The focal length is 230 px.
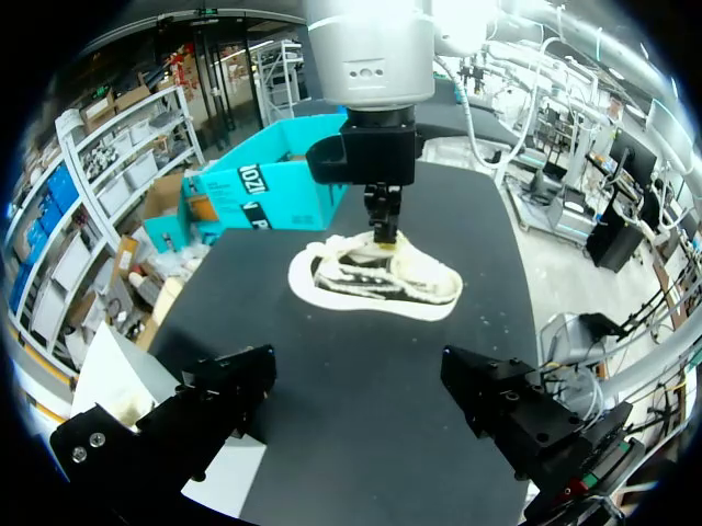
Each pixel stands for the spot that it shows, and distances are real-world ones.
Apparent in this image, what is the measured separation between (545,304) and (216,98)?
10.608 ft

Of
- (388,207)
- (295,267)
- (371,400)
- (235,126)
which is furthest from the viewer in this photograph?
(235,126)

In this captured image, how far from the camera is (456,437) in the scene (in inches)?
8.47

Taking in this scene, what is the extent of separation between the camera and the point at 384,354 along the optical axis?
0.302m

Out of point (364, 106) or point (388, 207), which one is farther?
point (388, 207)

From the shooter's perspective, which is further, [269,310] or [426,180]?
[426,180]

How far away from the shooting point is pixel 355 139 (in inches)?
6.94

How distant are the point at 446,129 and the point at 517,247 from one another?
941 mm

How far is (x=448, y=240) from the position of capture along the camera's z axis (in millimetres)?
436

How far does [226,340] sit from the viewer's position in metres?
0.324

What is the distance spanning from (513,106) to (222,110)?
4428 mm

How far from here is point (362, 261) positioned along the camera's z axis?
0.338m

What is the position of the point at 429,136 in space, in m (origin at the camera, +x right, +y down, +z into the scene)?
(0.393, -0.737, 1.089)

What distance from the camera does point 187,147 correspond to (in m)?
1.530

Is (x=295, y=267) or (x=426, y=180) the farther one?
(x=426, y=180)

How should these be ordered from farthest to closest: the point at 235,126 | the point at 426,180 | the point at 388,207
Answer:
the point at 235,126
the point at 426,180
the point at 388,207

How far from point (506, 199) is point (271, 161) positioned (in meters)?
2.046

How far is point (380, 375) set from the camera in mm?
284

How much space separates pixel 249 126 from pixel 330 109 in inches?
94.35

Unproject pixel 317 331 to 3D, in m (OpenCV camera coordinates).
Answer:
(-0.060, 0.091, 0.330)

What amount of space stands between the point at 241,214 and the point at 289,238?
0.133m

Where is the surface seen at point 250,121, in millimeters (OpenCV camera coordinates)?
(-1654, -2283, 2746)

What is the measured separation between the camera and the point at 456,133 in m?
1.016
